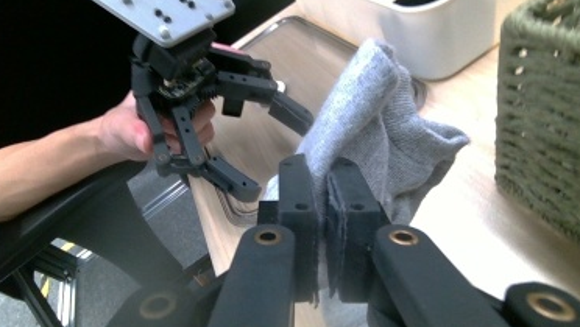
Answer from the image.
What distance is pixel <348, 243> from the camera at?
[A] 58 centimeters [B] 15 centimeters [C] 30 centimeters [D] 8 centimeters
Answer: [D]
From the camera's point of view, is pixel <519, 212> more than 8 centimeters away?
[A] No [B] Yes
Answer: [B]
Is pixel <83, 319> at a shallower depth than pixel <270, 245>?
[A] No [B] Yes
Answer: [A]
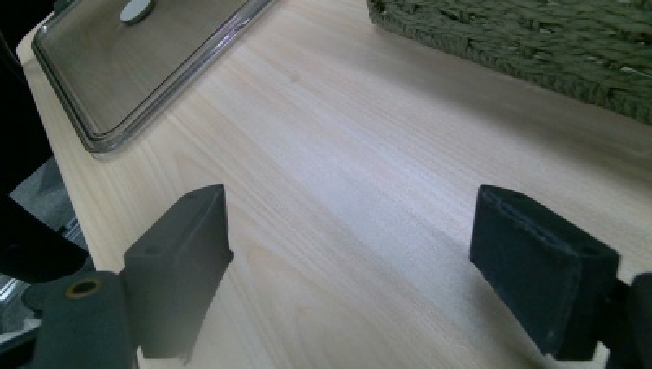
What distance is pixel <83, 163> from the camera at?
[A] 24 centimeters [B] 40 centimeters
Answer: [A]
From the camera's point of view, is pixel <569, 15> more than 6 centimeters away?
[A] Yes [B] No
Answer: [A]
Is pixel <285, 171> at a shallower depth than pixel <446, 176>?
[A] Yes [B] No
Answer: [B]
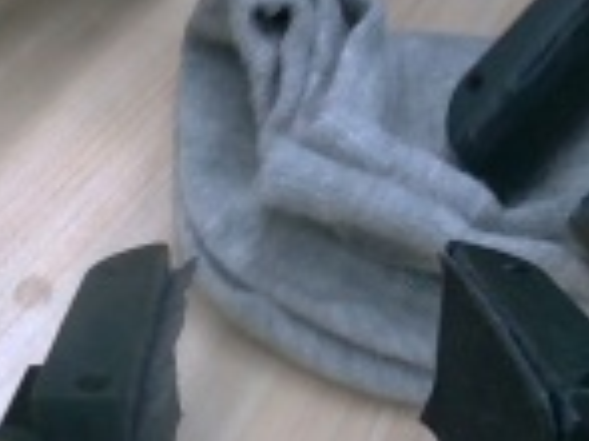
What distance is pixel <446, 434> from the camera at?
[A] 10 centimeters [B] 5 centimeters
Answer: [A]
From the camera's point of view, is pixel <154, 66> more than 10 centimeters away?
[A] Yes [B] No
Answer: [A]
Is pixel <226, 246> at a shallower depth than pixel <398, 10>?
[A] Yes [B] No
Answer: [A]
